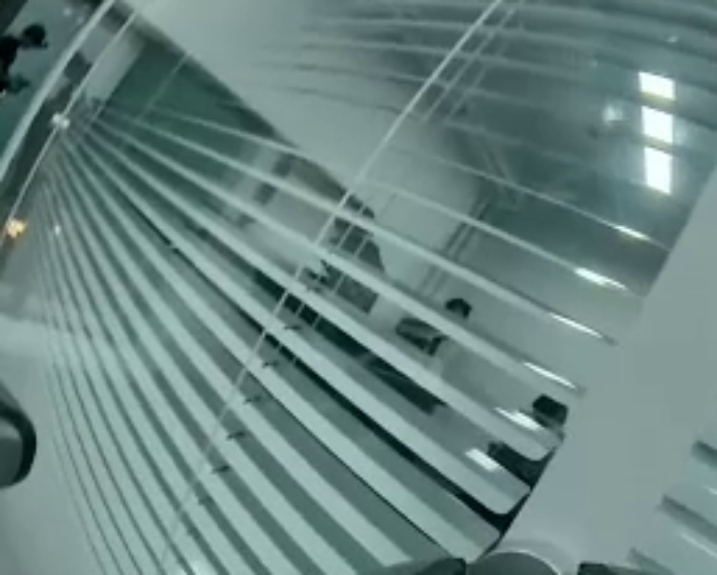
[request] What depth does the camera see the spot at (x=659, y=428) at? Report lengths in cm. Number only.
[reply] 9.0
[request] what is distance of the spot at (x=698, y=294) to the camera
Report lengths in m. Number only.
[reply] 0.096
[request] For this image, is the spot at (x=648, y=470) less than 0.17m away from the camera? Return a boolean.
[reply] True
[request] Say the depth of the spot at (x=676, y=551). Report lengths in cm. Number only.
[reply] 8.1
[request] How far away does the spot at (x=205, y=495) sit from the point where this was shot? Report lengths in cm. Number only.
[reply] 24.8
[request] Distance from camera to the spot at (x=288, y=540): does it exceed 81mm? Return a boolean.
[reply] True
